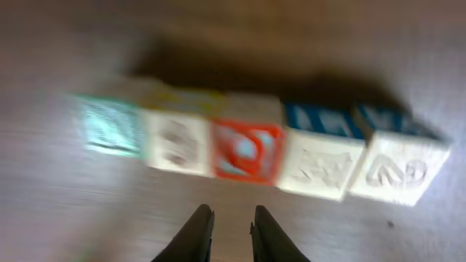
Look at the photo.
Q: The pale block at <177, 149> — how much sideways and how much up or down to line up (millimetres)?
A: Left 24 millimetres / up 18 millimetres.
Q: The gripper should point straight at the blue-marked end cube at <311, 118>. How far must it move in each in-plane direction (millimetres)?
A: Right 36 millimetres / up 32 millimetres.
Q: Still short of the pale block at <177, 149> after the jaws advance 10 millimetres straight ahead?
A: Yes.
